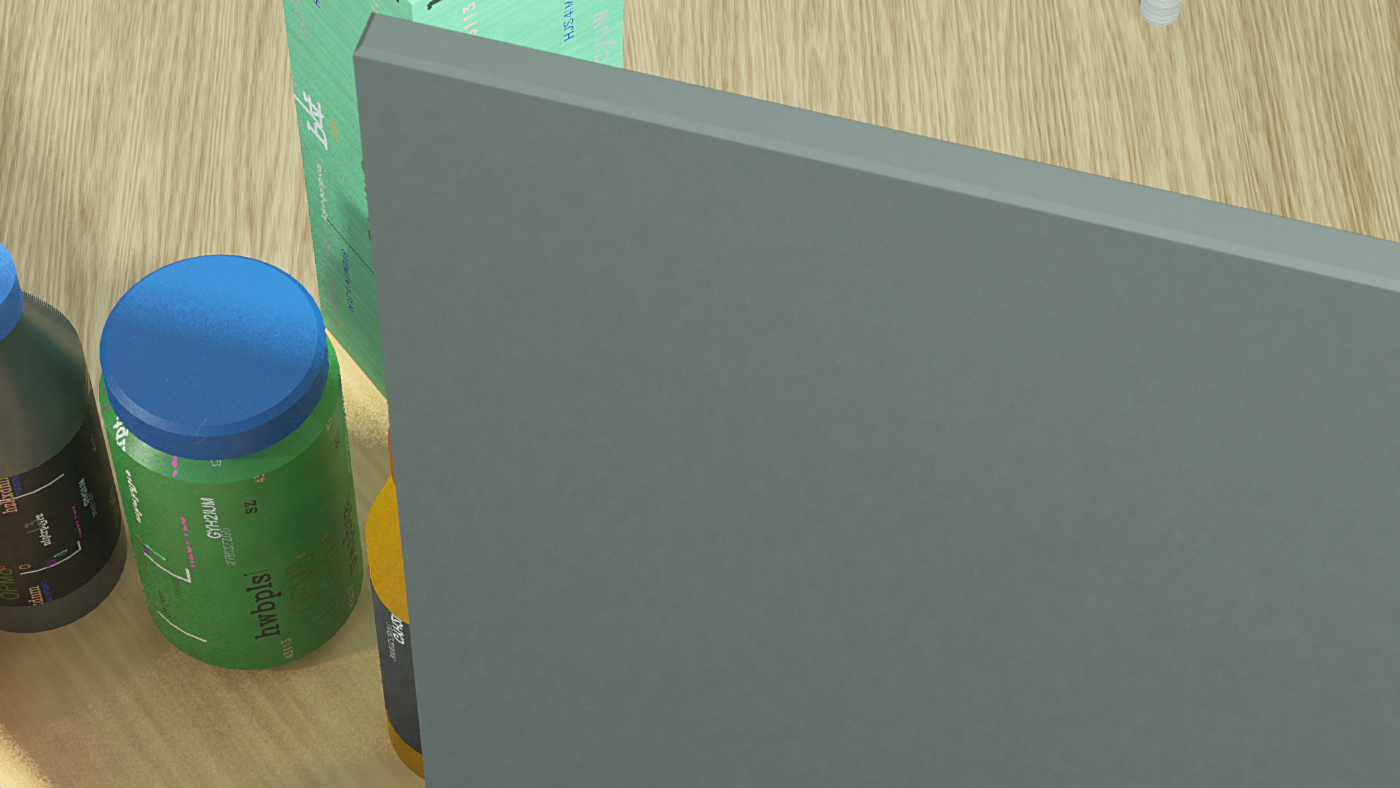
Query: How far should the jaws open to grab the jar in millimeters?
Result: 62mm
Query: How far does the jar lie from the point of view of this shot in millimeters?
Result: 808mm
